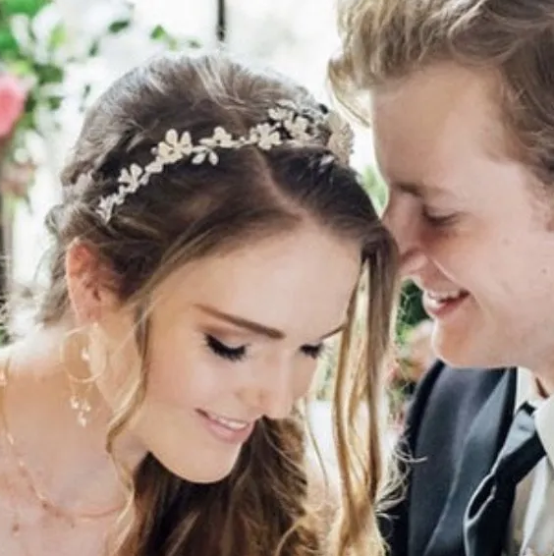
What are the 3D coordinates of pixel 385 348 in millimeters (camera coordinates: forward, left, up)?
(1527, -106, -69)

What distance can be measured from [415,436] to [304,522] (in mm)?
221

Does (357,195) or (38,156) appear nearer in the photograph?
(357,195)

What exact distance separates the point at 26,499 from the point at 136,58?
1047 millimetres

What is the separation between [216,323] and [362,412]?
26 cm

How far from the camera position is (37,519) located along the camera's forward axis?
1.60 m

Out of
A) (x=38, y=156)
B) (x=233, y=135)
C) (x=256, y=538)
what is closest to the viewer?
(x=233, y=135)

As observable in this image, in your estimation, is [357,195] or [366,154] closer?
[357,195]

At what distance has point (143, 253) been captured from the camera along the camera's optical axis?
138cm

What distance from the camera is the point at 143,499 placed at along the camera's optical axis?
1.62 metres

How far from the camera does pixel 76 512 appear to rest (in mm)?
1619

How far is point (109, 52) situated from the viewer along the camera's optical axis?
2.46m

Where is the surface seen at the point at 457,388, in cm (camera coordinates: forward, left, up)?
(179, -21, -13)

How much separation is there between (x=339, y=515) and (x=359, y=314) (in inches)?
9.6

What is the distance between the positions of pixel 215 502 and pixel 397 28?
535 millimetres

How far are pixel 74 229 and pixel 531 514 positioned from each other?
548 millimetres

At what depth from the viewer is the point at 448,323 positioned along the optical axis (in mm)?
1527

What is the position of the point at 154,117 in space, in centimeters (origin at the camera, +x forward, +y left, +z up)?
(139, 11, 14)

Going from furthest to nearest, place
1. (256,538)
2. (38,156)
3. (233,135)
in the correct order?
(38,156) > (256,538) > (233,135)

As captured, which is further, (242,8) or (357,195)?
(242,8)

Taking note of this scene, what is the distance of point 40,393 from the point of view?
1585 millimetres

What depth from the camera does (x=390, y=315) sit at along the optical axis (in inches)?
59.6

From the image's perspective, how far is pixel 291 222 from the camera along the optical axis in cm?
136
